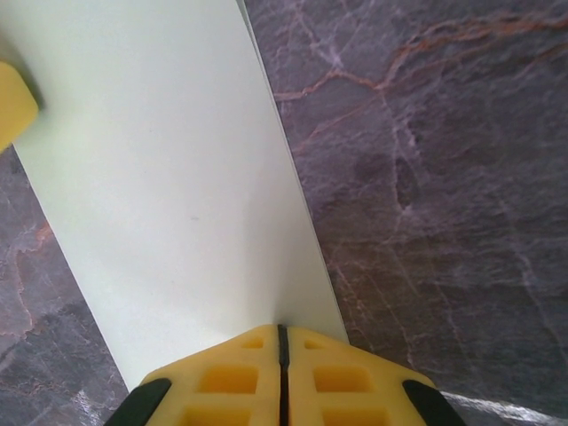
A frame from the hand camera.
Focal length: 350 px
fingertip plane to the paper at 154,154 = 1.7 centimetres.
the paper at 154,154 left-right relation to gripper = Left.
